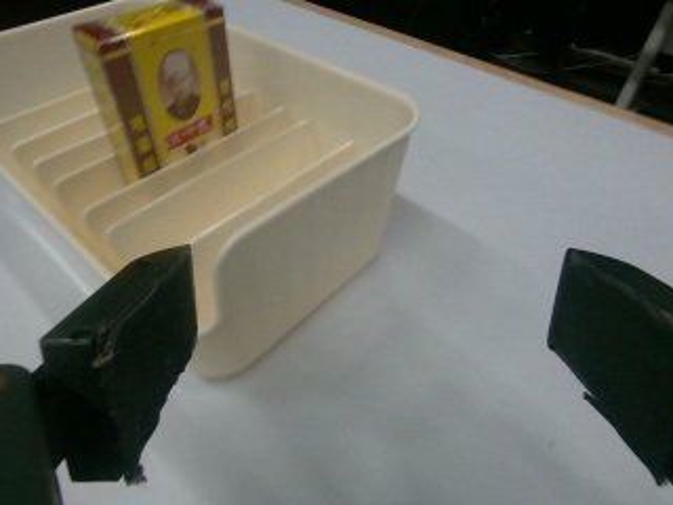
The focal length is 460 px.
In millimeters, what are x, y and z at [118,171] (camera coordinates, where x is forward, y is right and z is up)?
(226, -109, 41)

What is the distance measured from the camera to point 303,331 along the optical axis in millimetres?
234

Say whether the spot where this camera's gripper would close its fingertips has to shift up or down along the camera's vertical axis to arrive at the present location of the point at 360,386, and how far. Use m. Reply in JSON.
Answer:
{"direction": "down", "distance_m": 0.056}

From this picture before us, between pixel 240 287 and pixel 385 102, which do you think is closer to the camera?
pixel 240 287

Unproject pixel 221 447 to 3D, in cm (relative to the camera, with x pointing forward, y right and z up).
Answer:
(19.3, -4.9, -8.3)

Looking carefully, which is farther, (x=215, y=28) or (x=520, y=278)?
(x=520, y=278)

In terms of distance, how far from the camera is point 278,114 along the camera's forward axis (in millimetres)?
258

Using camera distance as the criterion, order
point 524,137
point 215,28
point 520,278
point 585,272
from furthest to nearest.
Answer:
point 524,137 → point 520,278 → point 215,28 → point 585,272

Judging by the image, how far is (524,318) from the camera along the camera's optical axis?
0.243 meters

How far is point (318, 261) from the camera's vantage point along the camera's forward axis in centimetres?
20.3

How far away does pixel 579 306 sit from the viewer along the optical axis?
8.4cm

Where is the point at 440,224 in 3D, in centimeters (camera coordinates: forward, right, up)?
(29.2, 6.6, 1.8)

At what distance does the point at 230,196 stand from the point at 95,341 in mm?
179

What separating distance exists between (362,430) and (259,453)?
0.148ft

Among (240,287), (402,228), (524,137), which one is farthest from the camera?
(524,137)

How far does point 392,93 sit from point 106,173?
0.476 ft

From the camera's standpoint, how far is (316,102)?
0.249 meters

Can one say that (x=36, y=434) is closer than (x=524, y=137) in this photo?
Yes

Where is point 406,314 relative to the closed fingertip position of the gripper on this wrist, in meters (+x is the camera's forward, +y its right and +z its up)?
(0.130, 0.031, -0.026)

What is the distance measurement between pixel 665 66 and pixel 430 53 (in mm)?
1723

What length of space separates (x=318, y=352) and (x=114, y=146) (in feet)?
0.454

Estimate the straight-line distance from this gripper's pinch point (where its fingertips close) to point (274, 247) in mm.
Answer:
62

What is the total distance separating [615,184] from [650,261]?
7.5 cm

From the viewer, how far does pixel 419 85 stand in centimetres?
42.0

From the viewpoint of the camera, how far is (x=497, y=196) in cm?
31.2

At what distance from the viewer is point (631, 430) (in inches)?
2.88

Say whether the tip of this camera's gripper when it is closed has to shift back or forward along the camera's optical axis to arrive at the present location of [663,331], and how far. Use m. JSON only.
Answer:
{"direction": "back", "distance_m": 0.046}
